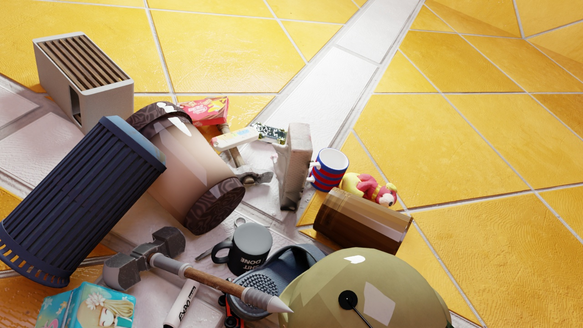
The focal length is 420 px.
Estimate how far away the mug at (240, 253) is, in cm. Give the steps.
Edges: (215, 263), (262, 225)
Physical size ≈ 10.9 cm
Apparent size = √((262 - 215)² + (263 - 225)²) = 60 px
Depth = focal length × physical size / apparent size = 420 × 10.9 / 60 = 76.3 cm
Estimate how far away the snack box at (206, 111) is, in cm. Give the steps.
Edges: (179, 106), (229, 101)
Physical size ≈ 12.2 cm
Apparent size = √((229 - 179)² + (106 - 101)²) = 50 px
Depth = focal length × physical size / apparent size = 420 × 12.2 / 50 = 102.5 cm
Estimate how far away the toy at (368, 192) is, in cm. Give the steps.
Edges: (342, 177), (397, 199)
Physical size ≈ 13.9 cm
Apparent size = √((397 - 342)² + (199 - 177)²) = 59 px
Depth = focal length × physical size / apparent size = 420 × 13.9 / 59 = 98.9 cm
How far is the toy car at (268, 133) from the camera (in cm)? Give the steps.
Edges: (250, 126), (286, 136)
Physical size ≈ 9.5 cm
Apparent size = √((286 - 250)² + (136 - 126)²) = 37 px
Depth = focal length × physical size / apparent size = 420 × 9.5 / 37 = 107.8 cm
